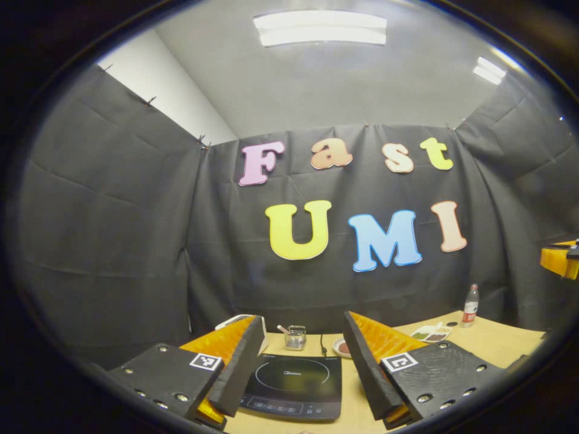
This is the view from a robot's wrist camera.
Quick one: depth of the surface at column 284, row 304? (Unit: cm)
About 89.0 centimeters from the camera.
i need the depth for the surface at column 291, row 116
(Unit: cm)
About 231.8 centimeters.
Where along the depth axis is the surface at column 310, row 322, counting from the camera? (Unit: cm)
Its depth is about 83.7 centimeters.
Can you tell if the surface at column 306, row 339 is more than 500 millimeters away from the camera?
yes
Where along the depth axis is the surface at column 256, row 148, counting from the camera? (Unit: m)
Maybe 1.333 meters.
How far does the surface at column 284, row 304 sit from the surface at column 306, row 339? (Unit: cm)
Straight line: 23.6 centimeters.
